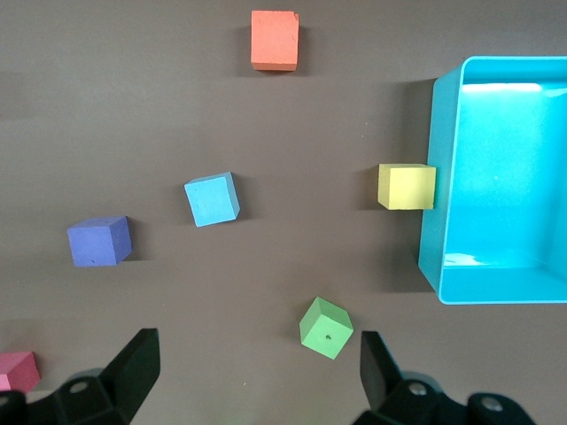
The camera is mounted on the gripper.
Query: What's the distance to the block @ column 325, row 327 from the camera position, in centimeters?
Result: 53.0 cm
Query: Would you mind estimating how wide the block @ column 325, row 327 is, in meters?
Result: 0.080 m
